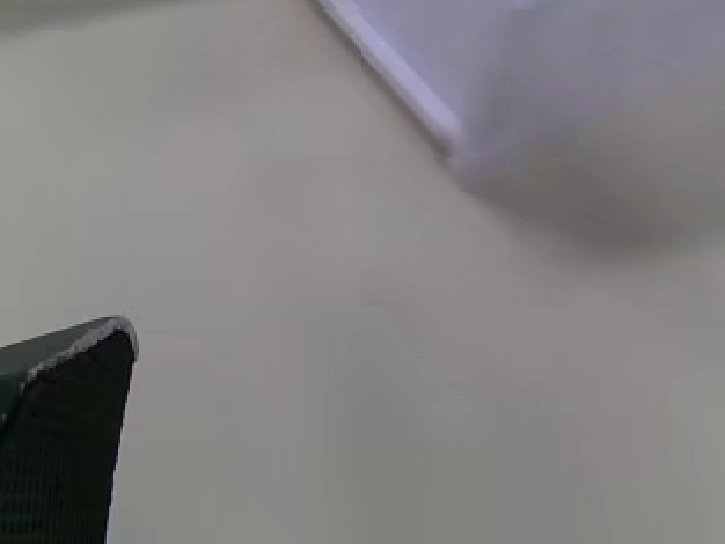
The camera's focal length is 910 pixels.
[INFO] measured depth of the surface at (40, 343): 8.8 cm
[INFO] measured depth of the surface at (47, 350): 8.4 cm
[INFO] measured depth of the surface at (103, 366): 9.3 cm
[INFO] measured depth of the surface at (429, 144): 26.9 cm
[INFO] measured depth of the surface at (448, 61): 25.6 cm
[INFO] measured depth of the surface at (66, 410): 8.0 cm
